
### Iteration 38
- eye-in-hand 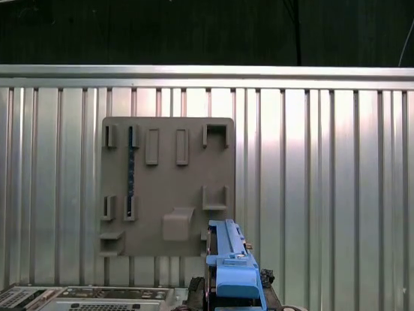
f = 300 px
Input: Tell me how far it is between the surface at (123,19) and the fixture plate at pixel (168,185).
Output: About 112.7 cm.
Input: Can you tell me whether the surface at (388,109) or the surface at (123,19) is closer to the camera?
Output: The surface at (388,109).
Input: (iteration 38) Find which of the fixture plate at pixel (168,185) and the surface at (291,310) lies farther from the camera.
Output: The fixture plate at pixel (168,185).
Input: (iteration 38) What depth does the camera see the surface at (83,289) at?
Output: About 43.7 cm.

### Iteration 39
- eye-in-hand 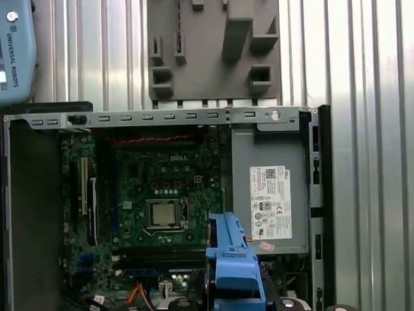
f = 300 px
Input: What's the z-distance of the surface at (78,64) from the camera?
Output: About 48.0 cm.
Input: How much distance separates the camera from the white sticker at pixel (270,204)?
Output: About 31.2 cm.
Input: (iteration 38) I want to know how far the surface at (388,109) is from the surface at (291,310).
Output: About 46.8 cm.

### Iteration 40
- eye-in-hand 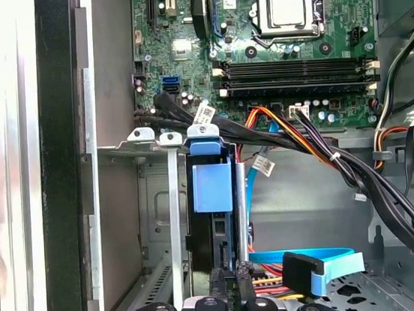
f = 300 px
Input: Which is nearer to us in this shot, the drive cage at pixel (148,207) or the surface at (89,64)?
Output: The surface at (89,64).
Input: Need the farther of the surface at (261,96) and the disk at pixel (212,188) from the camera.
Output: The surface at (261,96).
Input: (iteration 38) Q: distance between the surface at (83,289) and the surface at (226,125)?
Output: About 32.4 cm.

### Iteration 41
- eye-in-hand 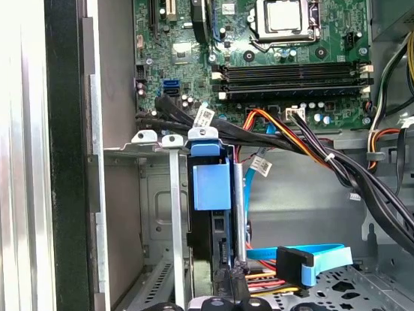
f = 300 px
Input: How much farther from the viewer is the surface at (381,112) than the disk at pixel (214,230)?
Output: About 12.2 cm.
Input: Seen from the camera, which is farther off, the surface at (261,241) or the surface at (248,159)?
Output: The surface at (261,241).
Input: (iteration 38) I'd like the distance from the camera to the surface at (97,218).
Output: About 46.6 cm.
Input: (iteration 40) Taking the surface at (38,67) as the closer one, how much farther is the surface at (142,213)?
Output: About 16.6 cm.
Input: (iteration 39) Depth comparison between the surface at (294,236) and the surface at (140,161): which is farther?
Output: The surface at (140,161).
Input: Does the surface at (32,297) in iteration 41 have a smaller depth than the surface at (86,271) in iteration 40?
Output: No.
